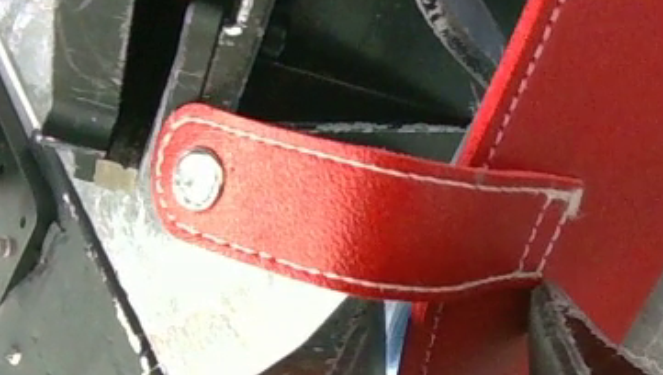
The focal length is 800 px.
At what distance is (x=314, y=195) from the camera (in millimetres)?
100

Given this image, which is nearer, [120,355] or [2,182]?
[120,355]

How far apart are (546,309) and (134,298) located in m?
0.26

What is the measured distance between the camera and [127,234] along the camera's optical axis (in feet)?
1.16

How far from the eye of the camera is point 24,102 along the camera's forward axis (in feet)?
1.46

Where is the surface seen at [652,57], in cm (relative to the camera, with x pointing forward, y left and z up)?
(12.4, -5.3, 2.1)

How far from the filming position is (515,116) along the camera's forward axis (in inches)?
4.46

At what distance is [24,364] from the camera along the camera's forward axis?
407mm

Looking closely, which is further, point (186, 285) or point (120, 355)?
point (120, 355)

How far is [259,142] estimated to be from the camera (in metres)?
0.10

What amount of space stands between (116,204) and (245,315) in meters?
0.10

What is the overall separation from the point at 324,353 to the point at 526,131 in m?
0.04

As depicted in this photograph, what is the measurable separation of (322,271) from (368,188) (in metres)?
0.01

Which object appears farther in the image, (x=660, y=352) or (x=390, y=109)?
(x=660, y=352)

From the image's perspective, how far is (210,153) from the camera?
105mm

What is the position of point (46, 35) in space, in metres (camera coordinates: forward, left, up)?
(0.432, 0.141, 0.076)

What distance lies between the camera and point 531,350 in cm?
11.9

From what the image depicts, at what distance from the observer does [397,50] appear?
0.14 meters

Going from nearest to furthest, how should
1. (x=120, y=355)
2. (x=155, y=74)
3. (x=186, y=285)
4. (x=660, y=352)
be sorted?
(x=155, y=74), (x=660, y=352), (x=186, y=285), (x=120, y=355)

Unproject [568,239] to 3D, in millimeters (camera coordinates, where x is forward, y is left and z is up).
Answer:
(129, -40, -9)

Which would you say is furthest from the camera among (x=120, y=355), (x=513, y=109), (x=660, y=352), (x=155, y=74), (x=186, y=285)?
(x=120, y=355)

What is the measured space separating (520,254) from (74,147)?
0.242 ft

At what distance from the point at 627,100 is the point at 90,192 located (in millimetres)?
300
